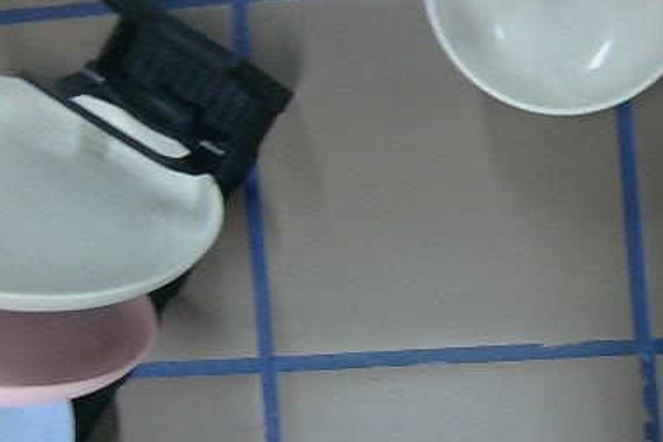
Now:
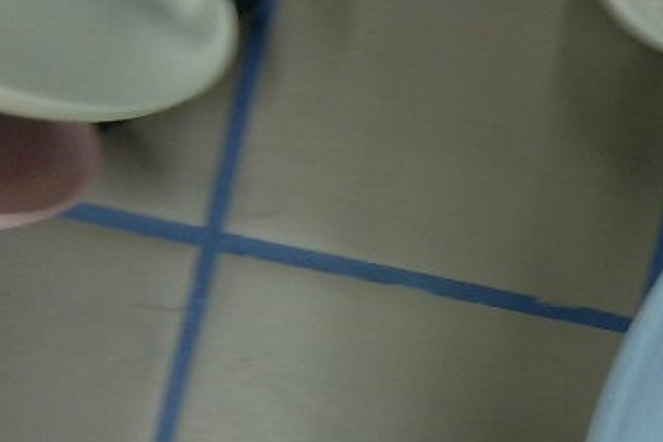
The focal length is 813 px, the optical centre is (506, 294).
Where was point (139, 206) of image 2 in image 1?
[209, 352]
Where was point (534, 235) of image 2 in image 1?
[522, 292]
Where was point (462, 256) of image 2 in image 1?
[467, 325]
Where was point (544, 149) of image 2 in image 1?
[511, 218]
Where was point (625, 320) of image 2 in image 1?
[622, 343]
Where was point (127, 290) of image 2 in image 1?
[215, 420]
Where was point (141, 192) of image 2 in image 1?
[208, 341]
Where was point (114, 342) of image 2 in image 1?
out of view
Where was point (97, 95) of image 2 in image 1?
[134, 278]
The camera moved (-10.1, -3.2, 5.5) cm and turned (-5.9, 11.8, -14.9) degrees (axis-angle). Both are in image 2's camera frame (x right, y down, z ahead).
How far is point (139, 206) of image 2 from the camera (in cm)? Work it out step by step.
In image 1: (209, 352)
Lens distortion: small
With the camera's turn undone = (209, 352) rotated by (5.9, -11.8, 14.9) degrees = (7, 160)
Parallax in x = 7 - 139 = -132 px
Pixels from centre = 7 - 506 = -499 px
Depth = (focal length * move right - pixels from centre * move ahead) / parallax = (813 * (-10.1) - (-499) * 5.5) / (-132) = (-8211.3 - (-2744.5)) / (-132) = -5466.8 / (-132) = 41.4 cm
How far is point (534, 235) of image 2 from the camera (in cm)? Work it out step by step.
In image 1: (522, 292)
Lens distortion: small
With the camera's turn undone = (522, 292) rotated by (5.9, -11.8, 14.9) degrees = (365, 190)
Parallax in x = 365 - 534 = -169 px
Pixels from centre = 365 - 506 = -141 px
Depth = (focal length * move right - pixels from centre * move ahead) / parallax = (813 * (-10.1) - (-141) * 5.5) / (-169) = (-8211.3 - (-775.5)) / (-169) = -7435.8 / (-169) = 44.0 cm
